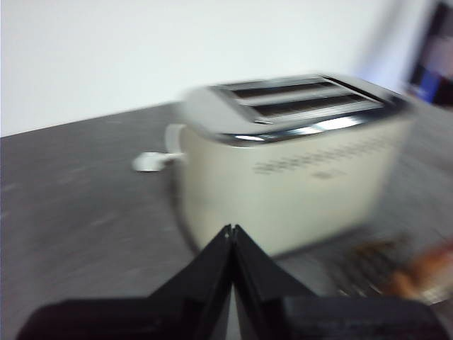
Operator: Does the toaster lie left or right of the jaws?
1: left
2: right
Robot: 2
Operator: How far in front of the tool tip does the toaster sit along the tool axis, ignoring sideways offset?
1: 3.4 cm
2: 16.1 cm
3: 7.4 cm
4: 34.9 cm
Robot: 2
